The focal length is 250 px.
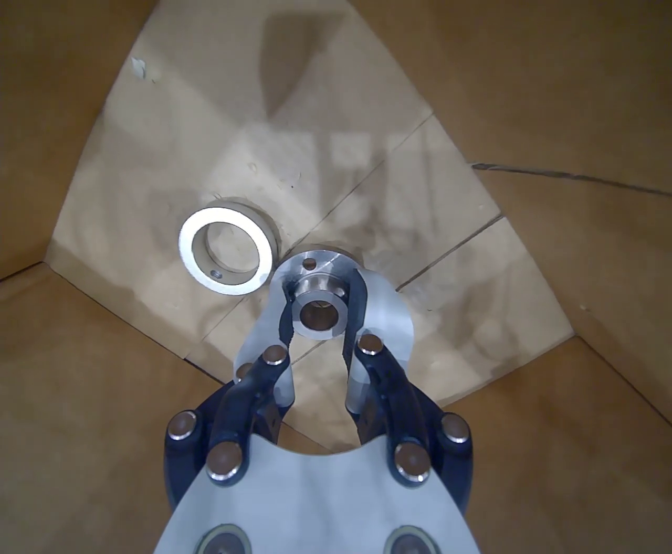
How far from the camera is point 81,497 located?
107mm

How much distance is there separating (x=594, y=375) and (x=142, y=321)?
29.7 cm

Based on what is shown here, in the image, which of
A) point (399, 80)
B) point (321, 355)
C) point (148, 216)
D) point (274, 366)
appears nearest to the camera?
point (274, 366)

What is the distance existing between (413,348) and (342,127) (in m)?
0.148

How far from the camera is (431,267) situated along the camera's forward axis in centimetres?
15.4

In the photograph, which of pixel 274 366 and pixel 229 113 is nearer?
pixel 274 366

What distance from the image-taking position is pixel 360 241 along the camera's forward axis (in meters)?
0.148

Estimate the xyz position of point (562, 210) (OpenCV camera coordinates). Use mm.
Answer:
(82, -24, 85)

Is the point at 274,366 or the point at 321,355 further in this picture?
the point at 321,355

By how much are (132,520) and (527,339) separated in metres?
0.255

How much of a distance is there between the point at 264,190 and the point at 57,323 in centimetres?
14.9

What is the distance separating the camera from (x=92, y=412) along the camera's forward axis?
0.437ft

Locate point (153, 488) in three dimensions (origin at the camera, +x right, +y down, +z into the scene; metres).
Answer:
(-0.095, 0.114, 0.132)

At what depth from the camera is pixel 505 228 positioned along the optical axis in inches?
5.51

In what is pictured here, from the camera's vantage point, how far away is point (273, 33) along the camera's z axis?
0.342 ft

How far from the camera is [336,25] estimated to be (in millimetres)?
102

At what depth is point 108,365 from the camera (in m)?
0.155

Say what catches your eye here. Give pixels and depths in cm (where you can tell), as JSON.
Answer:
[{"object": "flanged metal hub", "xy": [314, 266], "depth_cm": 12.8}, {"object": "metal ring", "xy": [227, 249]}]
